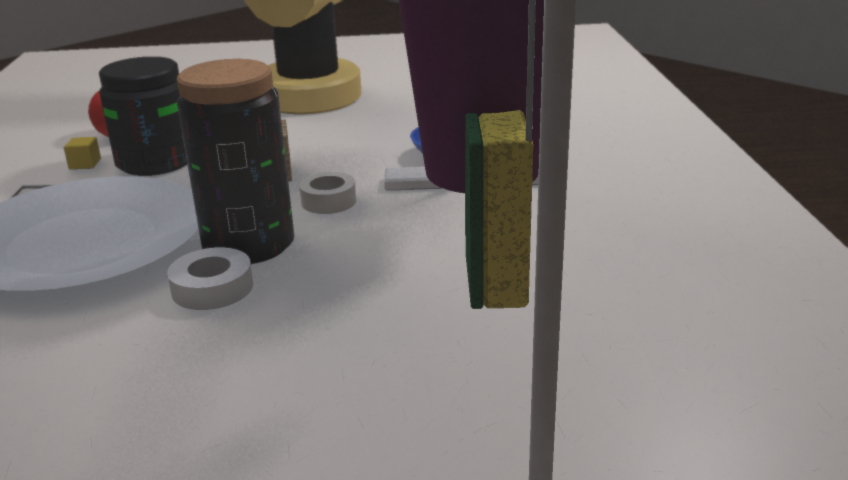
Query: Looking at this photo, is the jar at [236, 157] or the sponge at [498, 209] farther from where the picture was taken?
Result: The jar.
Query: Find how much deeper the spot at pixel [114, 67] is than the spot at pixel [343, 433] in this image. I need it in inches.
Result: 13.1 inches.
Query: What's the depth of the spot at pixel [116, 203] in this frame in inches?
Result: 31.0 inches.
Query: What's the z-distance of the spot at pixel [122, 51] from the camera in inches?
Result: 50.3 inches.
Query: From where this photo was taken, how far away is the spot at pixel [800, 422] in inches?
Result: 19.8 inches.
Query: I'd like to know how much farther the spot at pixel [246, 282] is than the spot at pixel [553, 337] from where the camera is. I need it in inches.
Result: 12.1 inches.
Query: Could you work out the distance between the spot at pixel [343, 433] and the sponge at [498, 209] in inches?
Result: 7.6 inches.
